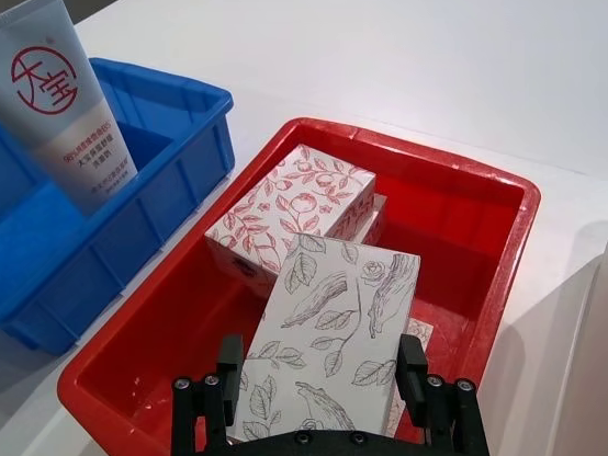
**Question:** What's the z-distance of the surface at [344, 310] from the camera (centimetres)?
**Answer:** 17.4 cm

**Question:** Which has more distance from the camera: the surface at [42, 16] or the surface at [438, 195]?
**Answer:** the surface at [438, 195]

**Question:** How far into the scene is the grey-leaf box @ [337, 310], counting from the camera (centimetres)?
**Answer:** 17.5 cm

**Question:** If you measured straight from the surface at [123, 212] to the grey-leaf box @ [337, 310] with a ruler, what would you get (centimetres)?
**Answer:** 19.1 cm

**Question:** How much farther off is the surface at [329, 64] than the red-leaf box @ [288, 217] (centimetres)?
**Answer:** 26.5 cm

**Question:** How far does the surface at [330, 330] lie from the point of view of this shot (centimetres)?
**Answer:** 17.1 cm

